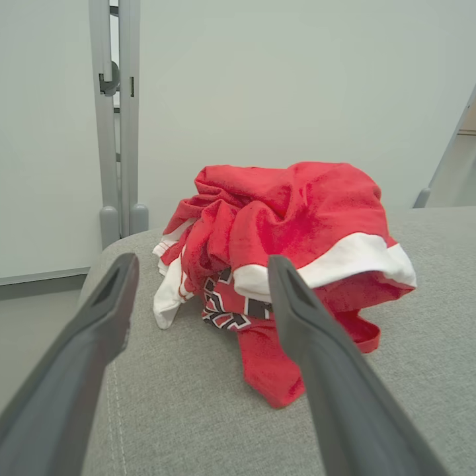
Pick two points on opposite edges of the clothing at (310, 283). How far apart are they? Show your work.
Real size ≈ 19.4 cm
Edges: (187, 198), (380, 332)
Size in pixels = √((380 − 187)² + (332 − 198)²) = 235 px
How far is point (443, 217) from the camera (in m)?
0.487
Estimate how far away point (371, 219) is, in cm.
20.4
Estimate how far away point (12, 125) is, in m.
0.579
